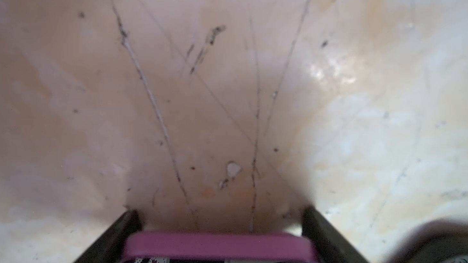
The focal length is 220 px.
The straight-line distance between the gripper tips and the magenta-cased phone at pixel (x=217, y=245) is 2 cm.
